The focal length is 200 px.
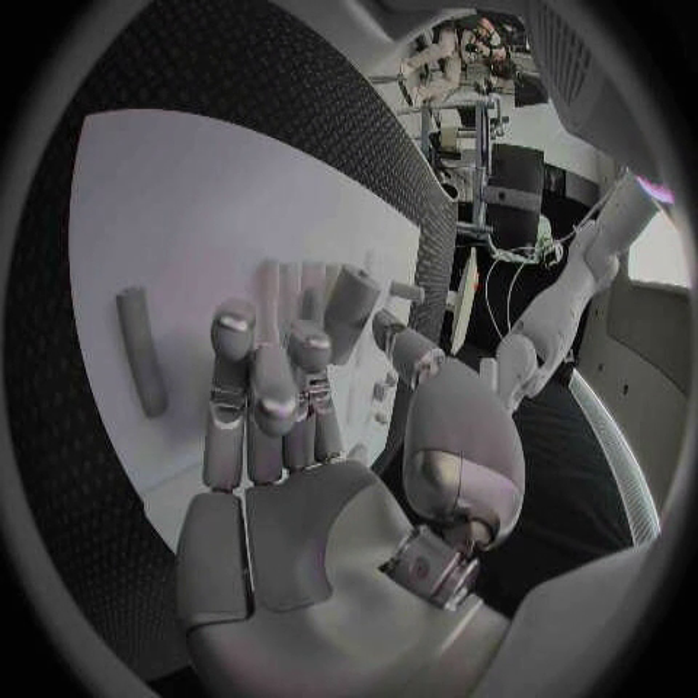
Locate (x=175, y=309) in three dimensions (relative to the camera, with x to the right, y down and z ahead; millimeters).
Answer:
(-90, -17, 80)

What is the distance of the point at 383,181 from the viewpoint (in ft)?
0.618

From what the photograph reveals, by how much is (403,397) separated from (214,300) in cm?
44.0

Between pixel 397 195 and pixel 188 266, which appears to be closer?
pixel 188 266

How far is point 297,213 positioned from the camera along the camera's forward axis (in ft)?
0.401

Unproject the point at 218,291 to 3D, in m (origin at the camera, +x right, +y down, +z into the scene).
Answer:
(-0.073, -0.026, 0.097)

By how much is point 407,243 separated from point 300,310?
0.205 m

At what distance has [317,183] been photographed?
127 millimetres

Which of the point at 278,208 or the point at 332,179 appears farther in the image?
the point at 332,179

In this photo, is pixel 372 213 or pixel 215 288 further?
pixel 372 213

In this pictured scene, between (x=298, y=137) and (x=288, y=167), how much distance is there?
0.88 inches

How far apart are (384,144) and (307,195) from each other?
0.131 meters

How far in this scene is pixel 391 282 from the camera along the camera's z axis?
0.245m

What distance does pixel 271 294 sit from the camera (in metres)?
0.125

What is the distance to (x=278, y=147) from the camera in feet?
0.315

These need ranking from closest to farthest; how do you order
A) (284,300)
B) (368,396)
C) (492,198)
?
(284,300) < (368,396) < (492,198)

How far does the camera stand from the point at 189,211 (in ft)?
0.236

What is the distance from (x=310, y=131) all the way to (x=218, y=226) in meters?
0.089

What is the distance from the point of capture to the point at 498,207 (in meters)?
0.791

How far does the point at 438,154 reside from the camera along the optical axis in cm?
85.2

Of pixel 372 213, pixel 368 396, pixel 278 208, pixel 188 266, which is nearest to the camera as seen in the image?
pixel 188 266

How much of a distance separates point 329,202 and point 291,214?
3.8 centimetres

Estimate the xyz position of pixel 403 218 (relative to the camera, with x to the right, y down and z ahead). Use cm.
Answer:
(8.2, -14.4, 24.1)
